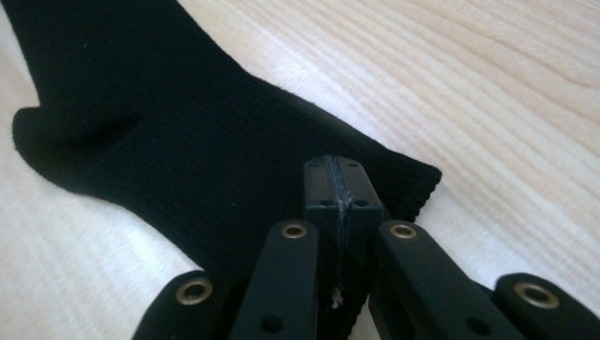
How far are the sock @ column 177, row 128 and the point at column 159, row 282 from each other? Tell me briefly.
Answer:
Roughly 5.4 cm in a straight line.
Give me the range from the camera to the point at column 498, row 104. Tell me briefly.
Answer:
About 13.0 cm.
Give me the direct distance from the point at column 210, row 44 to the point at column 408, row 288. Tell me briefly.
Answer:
Just about 13.2 cm.
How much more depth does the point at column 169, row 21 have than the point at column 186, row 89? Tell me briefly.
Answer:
I'd say 2.6 cm.
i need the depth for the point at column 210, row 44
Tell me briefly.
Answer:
I'd say 14.2 cm.
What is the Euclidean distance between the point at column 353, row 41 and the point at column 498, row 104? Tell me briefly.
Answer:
It comes to 7.0 cm.
